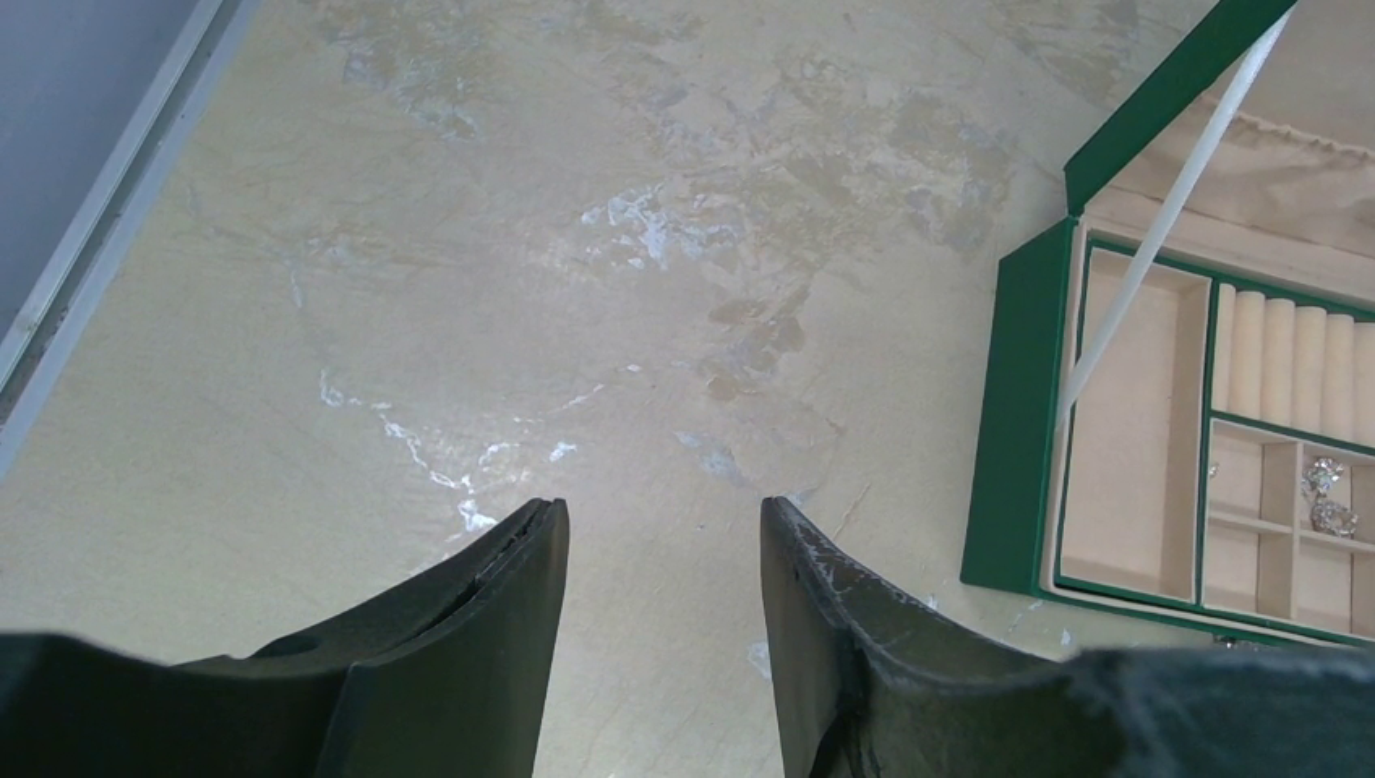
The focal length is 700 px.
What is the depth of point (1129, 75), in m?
0.402
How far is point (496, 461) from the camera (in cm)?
31.9
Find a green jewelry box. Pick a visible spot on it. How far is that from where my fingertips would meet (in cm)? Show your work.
Where the fingertips would meet: pixel (661, 514), depth ≈ 14.8 cm
Green jewelry box: pixel (1148, 514), depth ≈ 30.9 cm
Forward = object depth − fingertip depth = 30.9 − 14.8 = 16.1 cm
Right of the fingertips ≈ 21.0 cm
Down from the fingertips ≈ 2.8 cm
Distance = √(forward² + right² + down²) = √(16.1² + 21.0² + 2.8²) = 26.6 cm
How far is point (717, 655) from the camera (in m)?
0.318
